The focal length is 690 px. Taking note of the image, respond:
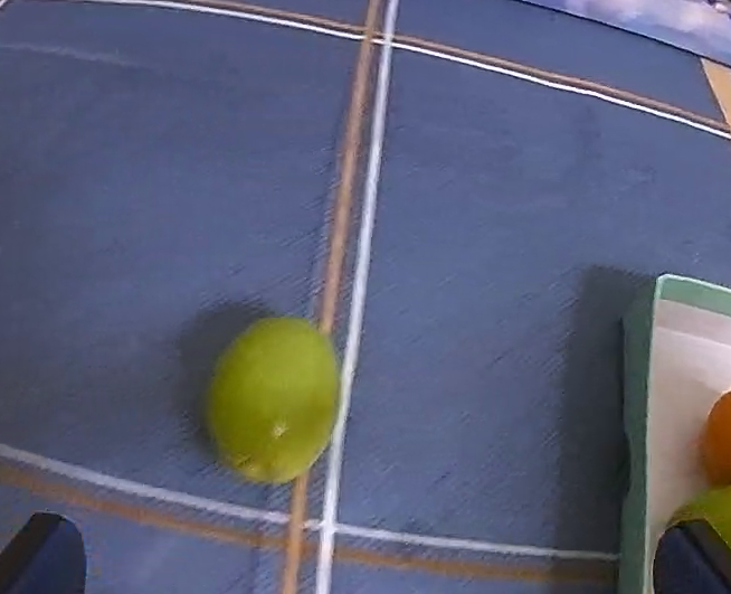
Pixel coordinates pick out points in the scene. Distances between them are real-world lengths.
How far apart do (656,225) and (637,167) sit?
3.3cm

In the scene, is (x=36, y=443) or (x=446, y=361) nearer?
(x=36, y=443)

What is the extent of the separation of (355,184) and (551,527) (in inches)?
5.69

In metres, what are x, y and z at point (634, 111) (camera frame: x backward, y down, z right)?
(-0.318, -0.094, 0.135)

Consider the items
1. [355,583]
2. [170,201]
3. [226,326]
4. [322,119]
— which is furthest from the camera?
[322,119]

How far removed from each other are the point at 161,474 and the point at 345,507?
5.7 centimetres

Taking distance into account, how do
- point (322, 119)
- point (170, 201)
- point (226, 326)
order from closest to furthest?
1. point (226, 326)
2. point (170, 201)
3. point (322, 119)

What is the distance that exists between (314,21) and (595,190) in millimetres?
154

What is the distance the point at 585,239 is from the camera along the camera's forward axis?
26.7 cm

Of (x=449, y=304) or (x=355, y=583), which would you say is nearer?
(x=355, y=583)

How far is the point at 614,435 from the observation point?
22.7 cm

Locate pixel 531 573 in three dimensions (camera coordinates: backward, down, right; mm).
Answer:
(-198, 86, 52)

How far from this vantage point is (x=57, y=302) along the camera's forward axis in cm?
21.8

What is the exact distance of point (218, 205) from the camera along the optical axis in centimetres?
24.8

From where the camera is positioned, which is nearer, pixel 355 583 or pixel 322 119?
pixel 355 583

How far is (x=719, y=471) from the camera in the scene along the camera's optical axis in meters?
0.211

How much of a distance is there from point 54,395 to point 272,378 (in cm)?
7.6

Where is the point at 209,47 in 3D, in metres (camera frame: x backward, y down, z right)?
(-0.291, -0.113, -0.070)

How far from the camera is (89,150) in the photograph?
252mm

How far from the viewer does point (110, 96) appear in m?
0.268

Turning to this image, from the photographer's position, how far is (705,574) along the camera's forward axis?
0.088 meters

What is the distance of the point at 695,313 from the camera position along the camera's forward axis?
0.242m

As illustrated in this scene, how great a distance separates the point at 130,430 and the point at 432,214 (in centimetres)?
13.6
